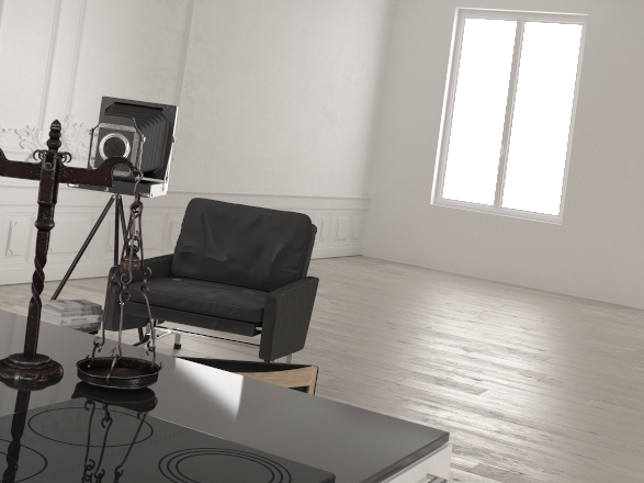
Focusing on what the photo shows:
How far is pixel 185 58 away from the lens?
9037mm

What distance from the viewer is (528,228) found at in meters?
12.2

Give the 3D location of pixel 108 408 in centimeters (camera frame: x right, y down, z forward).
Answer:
(-37, 28, 172)

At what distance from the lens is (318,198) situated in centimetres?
1188

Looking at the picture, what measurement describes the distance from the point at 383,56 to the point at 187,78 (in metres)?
4.40

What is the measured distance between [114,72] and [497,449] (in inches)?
191

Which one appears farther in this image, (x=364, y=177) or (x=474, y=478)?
(x=364, y=177)

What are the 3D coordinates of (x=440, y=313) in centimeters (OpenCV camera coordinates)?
(110, 65, 915)

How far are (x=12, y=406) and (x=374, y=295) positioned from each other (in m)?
8.08

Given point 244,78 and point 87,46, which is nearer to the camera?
point 87,46

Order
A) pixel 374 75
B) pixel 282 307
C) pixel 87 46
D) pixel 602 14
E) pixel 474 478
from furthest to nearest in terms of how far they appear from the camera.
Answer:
pixel 374 75 → pixel 602 14 → pixel 87 46 → pixel 282 307 → pixel 474 478

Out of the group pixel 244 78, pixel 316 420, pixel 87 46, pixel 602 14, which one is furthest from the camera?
pixel 602 14

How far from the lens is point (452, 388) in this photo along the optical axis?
624 centimetres

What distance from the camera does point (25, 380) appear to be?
6.06 feet

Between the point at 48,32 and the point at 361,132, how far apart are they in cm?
584

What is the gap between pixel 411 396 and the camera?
587 centimetres

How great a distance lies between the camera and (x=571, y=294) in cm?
1197

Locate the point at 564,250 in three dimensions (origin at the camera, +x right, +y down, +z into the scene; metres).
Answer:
(2.97, 0.11, 11.98)

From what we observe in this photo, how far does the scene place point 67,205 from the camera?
8.02 m

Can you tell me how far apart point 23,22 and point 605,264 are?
750cm

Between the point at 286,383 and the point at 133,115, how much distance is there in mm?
3761

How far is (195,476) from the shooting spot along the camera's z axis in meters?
1.45

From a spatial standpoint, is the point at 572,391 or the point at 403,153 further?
the point at 403,153
